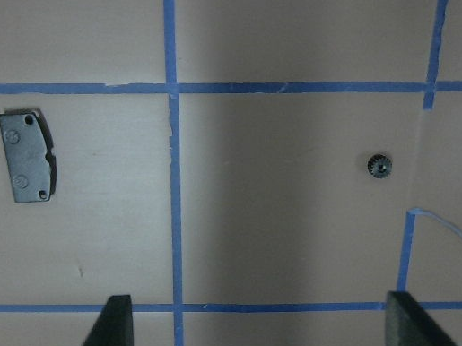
(1) Point the gripper at the small black toothed bearing gear @ 379,166: going by the camera picture, up or down? Tell me briefly.
Solution: Up, in its own frame.
(2) What's the horizontal offset of the small black toothed bearing gear @ 379,166 from the tool tip in this view? Tell me briefly.
Solution: For the small black toothed bearing gear @ 379,166: 0.139 m right.
(3) Along the approach direction, how far must the gripper still advance to reach the small black toothed bearing gear @ 379,166? Tell me briefly.
Solution: It's 0.253 m.
